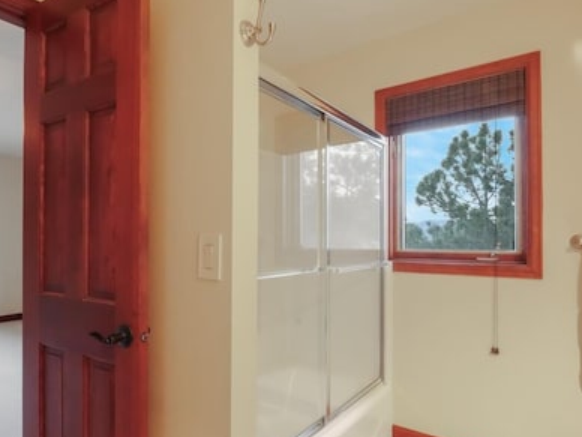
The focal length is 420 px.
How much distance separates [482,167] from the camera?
2534mm

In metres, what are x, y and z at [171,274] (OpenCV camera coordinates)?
(-0.36, 0.17, 1.21)

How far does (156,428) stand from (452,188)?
6.90 ft

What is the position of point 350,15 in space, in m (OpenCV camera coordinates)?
(0.30, -1.10, 2.42)

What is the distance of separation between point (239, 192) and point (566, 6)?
202 cm

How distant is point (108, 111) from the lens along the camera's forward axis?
122 cm

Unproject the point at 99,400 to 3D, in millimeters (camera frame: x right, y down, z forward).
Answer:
(-597, 567, 1191)

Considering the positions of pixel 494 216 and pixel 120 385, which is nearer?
pixel 120 385

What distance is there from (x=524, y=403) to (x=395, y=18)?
7.02ft

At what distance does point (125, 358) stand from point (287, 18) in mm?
2023

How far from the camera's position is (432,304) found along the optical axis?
8.29 feet

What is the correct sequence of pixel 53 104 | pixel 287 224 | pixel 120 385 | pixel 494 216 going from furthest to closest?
pixel 494 216
pixel 287 224
pixel 53 104
pixel 120 385

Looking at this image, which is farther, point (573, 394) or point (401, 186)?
point (401, 186)

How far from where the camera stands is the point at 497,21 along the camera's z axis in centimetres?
242

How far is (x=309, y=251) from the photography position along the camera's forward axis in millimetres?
2138

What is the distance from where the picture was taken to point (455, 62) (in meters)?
2.52

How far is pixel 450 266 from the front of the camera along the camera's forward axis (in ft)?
8.12

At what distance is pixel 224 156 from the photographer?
3.73 ft

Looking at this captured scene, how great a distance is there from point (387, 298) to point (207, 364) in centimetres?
171

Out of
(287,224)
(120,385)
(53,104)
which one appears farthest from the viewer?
(287,224)

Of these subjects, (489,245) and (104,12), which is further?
(489,245)

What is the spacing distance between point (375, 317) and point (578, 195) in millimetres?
1157

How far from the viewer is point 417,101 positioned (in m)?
2.63
